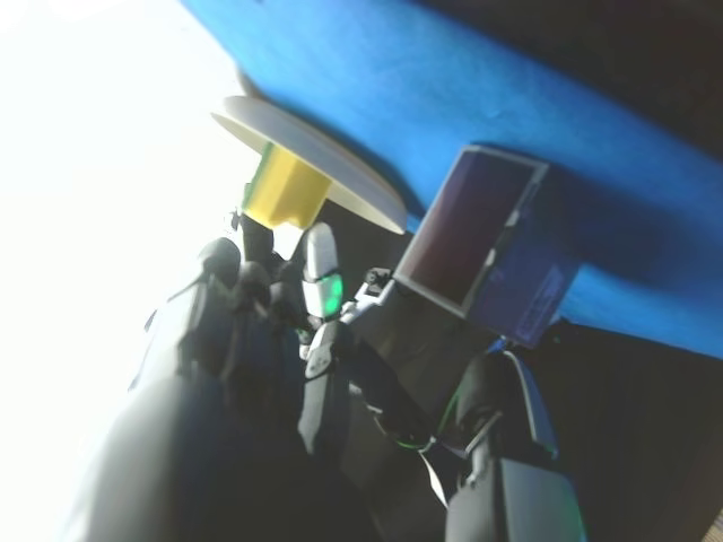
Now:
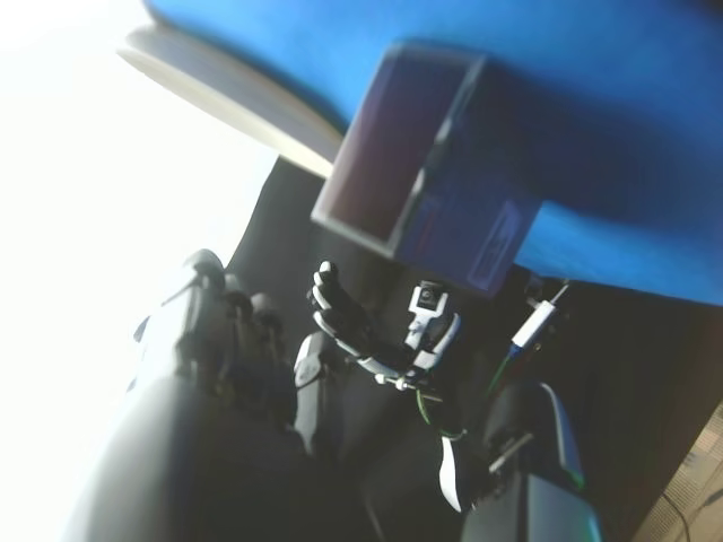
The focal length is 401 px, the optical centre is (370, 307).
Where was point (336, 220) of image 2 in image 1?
[416, 283]
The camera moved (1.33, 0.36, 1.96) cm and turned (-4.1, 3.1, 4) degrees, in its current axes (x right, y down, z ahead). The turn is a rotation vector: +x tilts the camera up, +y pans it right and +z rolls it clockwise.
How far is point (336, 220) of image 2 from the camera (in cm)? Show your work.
Match in image 1: (416, 283)
Lens distortion: small
With the camera's turn undone = (416, 283) rotated by (4.1, -3.1, -4) degrees = (392, 252)
Parallax in x = 392 − 336 = 56 px
Pixels from centre = 392 − 370 = 22 px
Depth = (focal length × move right − pixels from centre × move ahead) / parallax = (401 × 1.33 − 22 × 1.96) / 56 = (533.33 − 43.12) / 56 = 490.21 / 56 = 8.8 cm
